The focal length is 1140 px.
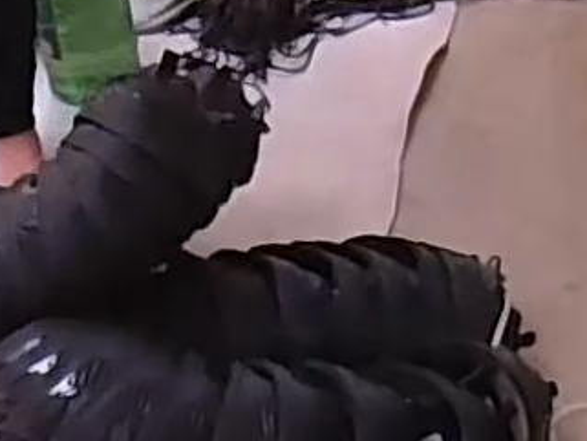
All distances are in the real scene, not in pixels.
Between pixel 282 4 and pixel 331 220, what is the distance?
0.610 metres

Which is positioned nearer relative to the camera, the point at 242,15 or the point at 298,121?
the point at 298,121

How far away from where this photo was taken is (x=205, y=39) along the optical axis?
2.113 m

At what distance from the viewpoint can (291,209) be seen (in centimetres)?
159.2

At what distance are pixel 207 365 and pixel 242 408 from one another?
0.227 feet

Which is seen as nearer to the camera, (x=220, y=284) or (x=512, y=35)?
(x=220, y=284)

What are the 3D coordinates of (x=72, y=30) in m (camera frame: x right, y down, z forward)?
(-0.374, -0.322, 1.922)

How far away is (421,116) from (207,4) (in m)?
0.564

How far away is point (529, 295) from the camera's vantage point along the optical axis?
1.451 m

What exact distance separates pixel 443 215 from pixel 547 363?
0.308 meters

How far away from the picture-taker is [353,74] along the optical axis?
192.5 cm

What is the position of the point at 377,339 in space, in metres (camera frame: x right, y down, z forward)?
(0.092, 0.131, 1.263)

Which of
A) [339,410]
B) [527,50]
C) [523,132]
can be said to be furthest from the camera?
[527,50]

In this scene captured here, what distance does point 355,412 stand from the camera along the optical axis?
1.078m

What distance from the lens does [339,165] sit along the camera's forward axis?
1693mm

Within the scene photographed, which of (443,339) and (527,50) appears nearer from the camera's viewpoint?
(443,339)

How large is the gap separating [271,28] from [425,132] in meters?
0.406

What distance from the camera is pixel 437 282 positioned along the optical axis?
4.187ft

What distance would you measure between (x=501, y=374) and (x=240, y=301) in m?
0.289

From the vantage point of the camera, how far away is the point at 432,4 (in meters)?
2.136

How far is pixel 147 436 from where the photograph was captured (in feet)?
3.431

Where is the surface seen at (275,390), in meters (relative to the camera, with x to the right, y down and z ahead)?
(-0.017, 0.162, 1.084)

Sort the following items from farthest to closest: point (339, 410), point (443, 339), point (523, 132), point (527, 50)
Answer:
point (527, 50)
point (523, 132)
point (443, 339)
point (339, 410)
